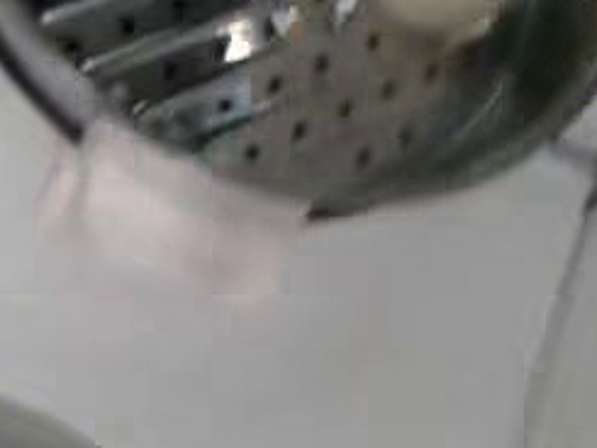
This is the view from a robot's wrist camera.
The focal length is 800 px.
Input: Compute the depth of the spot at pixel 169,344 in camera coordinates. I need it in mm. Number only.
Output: 458
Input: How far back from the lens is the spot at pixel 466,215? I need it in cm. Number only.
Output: 53.3
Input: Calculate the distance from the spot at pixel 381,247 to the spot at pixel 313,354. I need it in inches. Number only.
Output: 3.2
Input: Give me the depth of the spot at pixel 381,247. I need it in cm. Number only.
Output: 51.0
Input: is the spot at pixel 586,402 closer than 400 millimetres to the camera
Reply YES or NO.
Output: NO
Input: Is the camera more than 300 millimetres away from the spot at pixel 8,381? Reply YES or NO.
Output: YES
